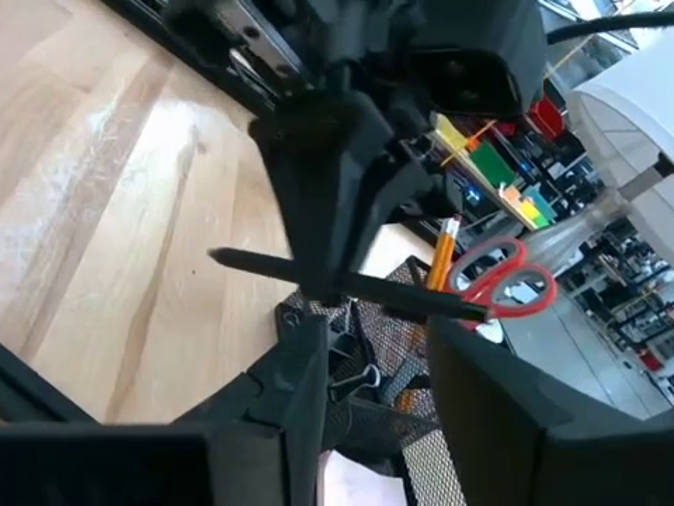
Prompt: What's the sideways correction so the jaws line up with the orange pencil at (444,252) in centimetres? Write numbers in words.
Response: Right seven centimetres

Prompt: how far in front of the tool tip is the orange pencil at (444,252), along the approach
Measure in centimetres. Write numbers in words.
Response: Twenty-three centimetres

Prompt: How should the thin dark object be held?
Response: Gently, near its middle.

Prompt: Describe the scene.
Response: A black robotic gripper holds a thin, dark, pen-like object above a wooden tabletop. Below it is a black mesh organizer with pencils, red-handled scissors and a binder clip. A white lamp and a cluttered workspace are visible in the background.

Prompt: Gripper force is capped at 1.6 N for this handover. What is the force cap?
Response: 1.6 N

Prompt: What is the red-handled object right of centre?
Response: It is a pair of scissors standing in the black mesh organizer.

